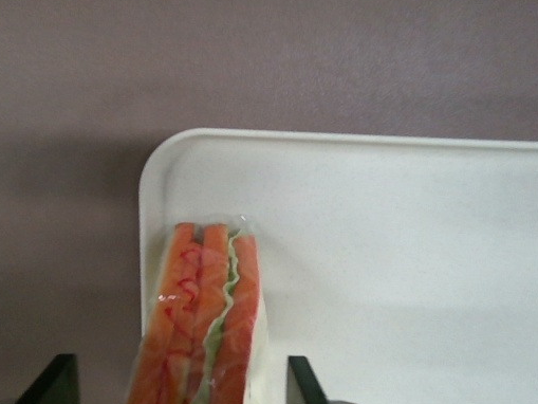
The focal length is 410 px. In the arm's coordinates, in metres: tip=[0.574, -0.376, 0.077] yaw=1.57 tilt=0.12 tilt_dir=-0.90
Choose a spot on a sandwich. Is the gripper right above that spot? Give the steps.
Sandwich: pixel (202, 334)
Spot straight below the gripper: (184, 366)
Error right in the image ≈ 0.007 m
Error up in the image ≈ 0.011 m
Image right, in the arm's axes = (cos(yaw), sin(yaw)) = (cos(1.57), sin(1.57)) = (0.001, 1.000)
Image up, in the arm's axes = (-sin(yaw), cos(yaw)) = (-1.000, 0.001)
Move = error right × image right + error up × image up = 0.007 × (0.001, 1.000) + 0.011 × (-1.000, 0.001) = (-0.011, 0.007) m
Target = tip + move = (0.574, -0.376) + (-0.011, 0.007) = (0.563, -0.369) m
Length of the move = √((-0.011)² + 0.007²) = 0.013 m
Lined up (within 0.02 m)? 0.013 < 0.02, so yes
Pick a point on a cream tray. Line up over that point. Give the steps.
Cream tray: pixel (402, 251)
Spot straight below the gripper: (184, 366)
Error right in the image ≈ 0.107 m
Error up in the image ≈ 0.026 m
Image right, in the arm's axes = (cos(yaw), sin(yaw)) = (cos(1.57), sin(1.57)) = (0.001, 1.000)
Image up, in the arm's axes = (-sin(yaw), cos(yaw)) = (-1.000, 0.001)
Move = error right × image right + error up × image up = 0.107 × (0.001, 1.000) + 0.026 × (-1.000, 0.001) = (-0.026, 0.107) m
Target = tip + move = (0.574, -0.376) + (-0.026, 0.107) = (0.548, -0.269) m
Length of the move = √((-0.026)² + 0.107²) = 0.110 m
Lined up already (within 0.02 m)? 0.110 ≥ 0.02, so no
